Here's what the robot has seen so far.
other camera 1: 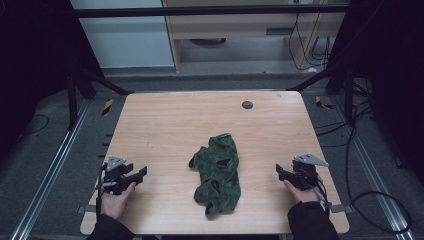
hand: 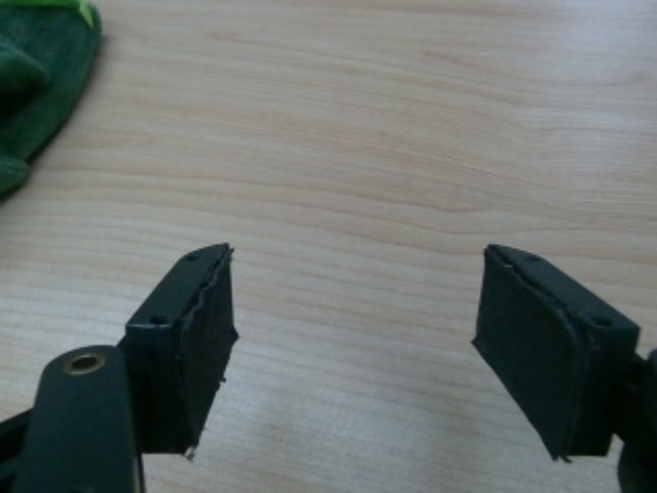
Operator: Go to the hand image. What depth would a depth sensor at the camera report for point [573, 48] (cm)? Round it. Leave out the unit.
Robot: 21
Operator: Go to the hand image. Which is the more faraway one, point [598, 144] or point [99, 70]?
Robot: point [99, 70]
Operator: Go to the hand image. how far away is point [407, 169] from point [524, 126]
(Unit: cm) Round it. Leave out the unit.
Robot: 5
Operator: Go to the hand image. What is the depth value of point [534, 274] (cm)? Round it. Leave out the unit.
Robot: 8
